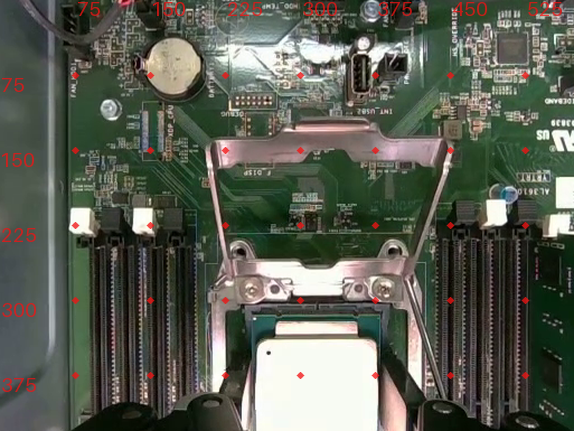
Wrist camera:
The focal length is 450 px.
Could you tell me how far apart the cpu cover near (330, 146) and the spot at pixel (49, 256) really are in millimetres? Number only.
105
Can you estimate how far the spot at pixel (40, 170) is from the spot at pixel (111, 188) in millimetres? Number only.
23
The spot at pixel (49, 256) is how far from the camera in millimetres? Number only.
153
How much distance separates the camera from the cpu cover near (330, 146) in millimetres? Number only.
154
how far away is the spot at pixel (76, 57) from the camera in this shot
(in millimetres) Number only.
160
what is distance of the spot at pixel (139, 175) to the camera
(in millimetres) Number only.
160
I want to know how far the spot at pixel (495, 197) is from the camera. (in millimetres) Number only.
160
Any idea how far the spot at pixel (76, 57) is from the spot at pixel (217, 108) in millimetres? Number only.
55
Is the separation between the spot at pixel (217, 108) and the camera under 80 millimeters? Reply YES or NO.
NO
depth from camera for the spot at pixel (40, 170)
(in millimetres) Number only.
149
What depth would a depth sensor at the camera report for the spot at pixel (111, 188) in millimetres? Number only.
161
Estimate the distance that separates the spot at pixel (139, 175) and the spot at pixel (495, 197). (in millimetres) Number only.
129
